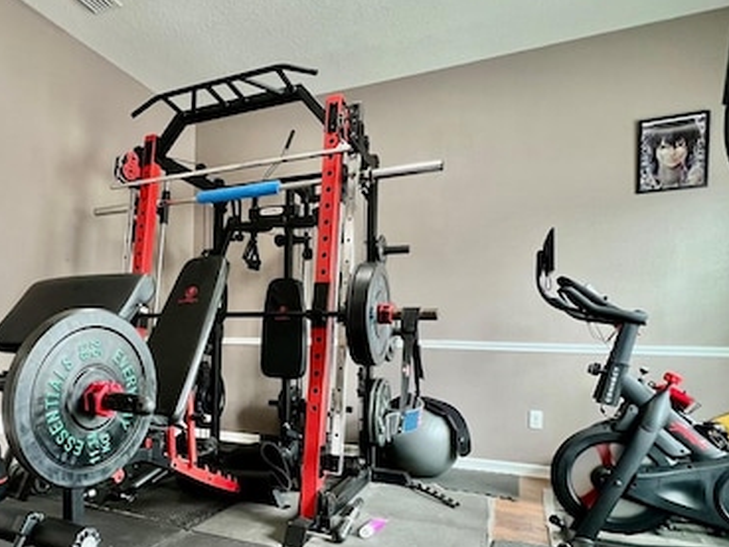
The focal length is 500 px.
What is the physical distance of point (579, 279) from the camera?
154 inches

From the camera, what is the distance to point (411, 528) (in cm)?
241

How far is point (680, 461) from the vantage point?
8.28 ft

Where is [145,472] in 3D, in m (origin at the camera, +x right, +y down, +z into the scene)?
(-1.20, 1.09, 2.42)

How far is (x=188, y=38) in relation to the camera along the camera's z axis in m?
3.64

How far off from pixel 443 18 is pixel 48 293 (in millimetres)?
3035

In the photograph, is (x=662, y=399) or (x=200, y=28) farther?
(x=200, y=28)

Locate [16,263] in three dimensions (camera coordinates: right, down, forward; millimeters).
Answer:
(-2209, -76, 2830)

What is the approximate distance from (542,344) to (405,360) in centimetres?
139

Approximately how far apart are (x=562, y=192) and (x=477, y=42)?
1200mm

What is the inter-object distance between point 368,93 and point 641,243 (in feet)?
7.50

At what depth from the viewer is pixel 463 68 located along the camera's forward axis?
4.31 meters

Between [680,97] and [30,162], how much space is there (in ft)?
13.8

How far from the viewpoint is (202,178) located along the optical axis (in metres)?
3.22

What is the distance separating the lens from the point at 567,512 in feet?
8.70

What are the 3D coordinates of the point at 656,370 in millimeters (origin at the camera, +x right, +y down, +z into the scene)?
(1851, 691, 3715)

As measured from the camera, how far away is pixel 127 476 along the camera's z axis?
2404mm

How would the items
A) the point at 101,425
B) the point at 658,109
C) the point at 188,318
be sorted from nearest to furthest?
the point at 101,425, the point at 188,318, the point at 658,109

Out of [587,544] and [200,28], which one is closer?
[587,544]

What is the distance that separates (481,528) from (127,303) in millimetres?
2020

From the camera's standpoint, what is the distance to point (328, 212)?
2.55 metres

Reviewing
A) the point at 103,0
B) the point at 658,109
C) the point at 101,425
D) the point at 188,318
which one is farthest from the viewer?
the point at 658,109
